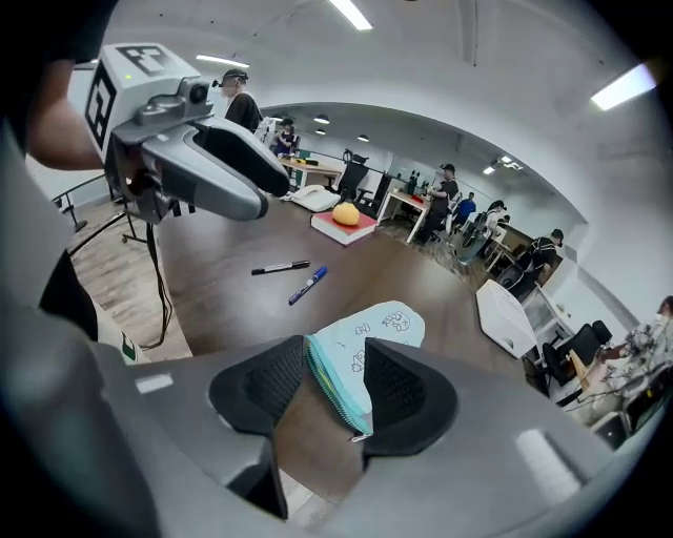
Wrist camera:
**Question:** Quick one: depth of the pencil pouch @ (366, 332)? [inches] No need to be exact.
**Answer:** roughly 9 inches

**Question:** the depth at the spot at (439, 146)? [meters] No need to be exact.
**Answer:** roughly 4.00 meters

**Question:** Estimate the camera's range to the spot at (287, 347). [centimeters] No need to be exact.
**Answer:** roughly 9 centimeters

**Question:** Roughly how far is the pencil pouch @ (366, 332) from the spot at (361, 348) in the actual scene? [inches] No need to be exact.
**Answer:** roughly 1 inch

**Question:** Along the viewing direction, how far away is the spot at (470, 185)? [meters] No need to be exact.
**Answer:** roughly 4.21 meters

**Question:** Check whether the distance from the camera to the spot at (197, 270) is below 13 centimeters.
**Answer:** nope

